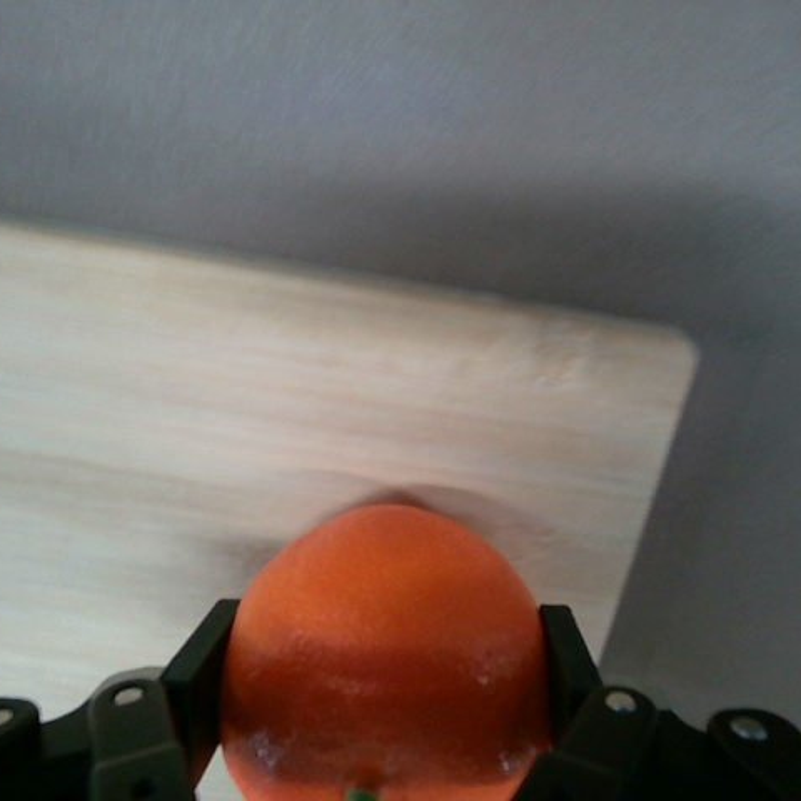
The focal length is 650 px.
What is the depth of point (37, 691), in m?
0.196
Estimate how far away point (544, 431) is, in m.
0.161
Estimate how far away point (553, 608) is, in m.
0.152
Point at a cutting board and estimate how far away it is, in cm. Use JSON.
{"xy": [125, 418], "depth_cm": 16.3}
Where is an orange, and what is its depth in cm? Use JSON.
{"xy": [386, 675], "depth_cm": 12.0}
